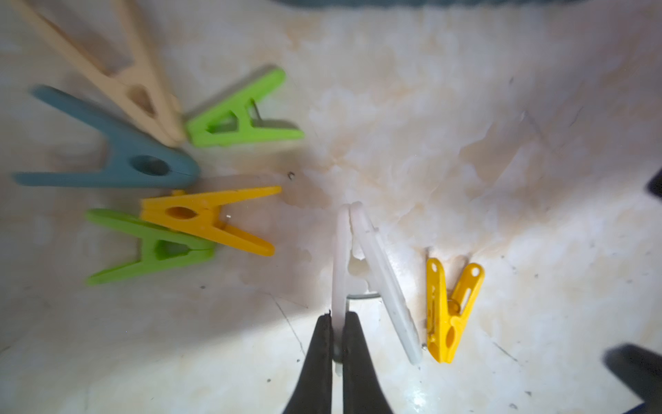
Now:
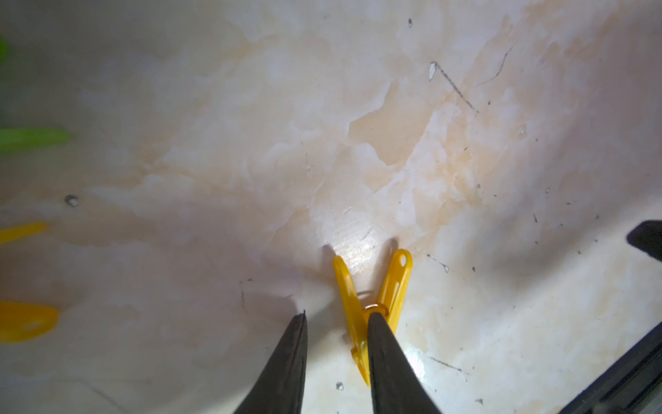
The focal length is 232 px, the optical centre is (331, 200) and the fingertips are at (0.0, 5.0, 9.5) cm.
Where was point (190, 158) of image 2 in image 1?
[359, 158]
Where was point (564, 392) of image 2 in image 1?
[604, 408]
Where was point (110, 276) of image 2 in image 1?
[300, 228]
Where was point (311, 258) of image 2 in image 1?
[420, 241]
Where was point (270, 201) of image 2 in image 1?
[401, 195]
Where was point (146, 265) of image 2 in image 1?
[321, 225]
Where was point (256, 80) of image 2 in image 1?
[406, 111]
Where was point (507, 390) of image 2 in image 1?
[553, 391]
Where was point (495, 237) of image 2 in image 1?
[556, 253]
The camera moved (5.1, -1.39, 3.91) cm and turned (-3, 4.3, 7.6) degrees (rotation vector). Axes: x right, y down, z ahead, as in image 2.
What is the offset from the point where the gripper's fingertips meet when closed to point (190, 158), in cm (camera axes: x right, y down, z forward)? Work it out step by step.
Same point in image 1: (359, 158)
Lens distortion: small
With the camera's turn undone = (359, 158) rotated by (3, -4.3, -7.6) degrees = (335, 143)
Parallax in x = 335 - 190 = 145 px
Pixels from centre = 335 - 331 = 4 px
Depth = (focal length · move right - pixels from centre · move ahead) / parallax = (232 · 5.1 - 4 · 3.91) / 145 = (1183.2 - 15.64) / 145 = 1167.56 / 145 = 8.1 cm
Right of the camera = (x - centre x) · depth / focal length = (190 - 331) · 8.1 / 232 = -4.9 cm
Down from the camera = (y - centre y) · depth / focal length = (158 - 200) · 8.1 / 232 = -1.5 cm
From the fingertips = (right, down, depth) - fingertips = (-4.9, -1.5, 8.1) - (0.0, 5.0, 9.5) = (-4.9, -6.5, -1.4) cm
Between the fingers? no
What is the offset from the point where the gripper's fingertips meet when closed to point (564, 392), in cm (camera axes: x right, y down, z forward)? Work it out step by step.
Same point in image 1: (604, 408)
Lens distortion: small
With the camera's turn undone = (604, 408) rotated by (3, -4.3, -7.6) degrees = (578, 340)
Parallax in y = 340 - 392 = -52 px
Pixels from centre = 340 - 200 = 140 px
Depth = (focal length · move down - pixels from centre · move ahead) / parallax = (232 · (-1.39) - 140 · 3.91) / (-52) = (-322.48 - 547.4) / (-52) = -869.88 / (-52) = 16.7 cm
Right of the camera ≈ 16.8 cm
Down from the camera ≈ 13.0 cm
From the fingertips = (right, down, depth) - fingertips = (16.8, 13.0, 16.7) - (0.0, 5.0, 9.5) = (16.8, 8.0, 7.2) cm
Between the fingers? no
